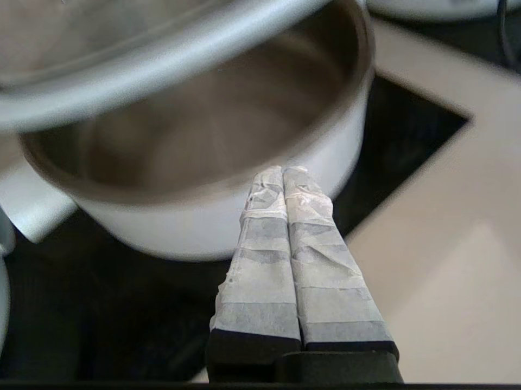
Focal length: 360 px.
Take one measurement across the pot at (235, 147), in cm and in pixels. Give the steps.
Physical span ≈ 23.2 cm
Edges: (87, 211), (367, 91)
Apparent span = sqrt((367 - 87)^2 + (211 - 91)^2) = 305 px
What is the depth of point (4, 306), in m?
0.32
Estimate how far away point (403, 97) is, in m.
0.40
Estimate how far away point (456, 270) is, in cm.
29.3
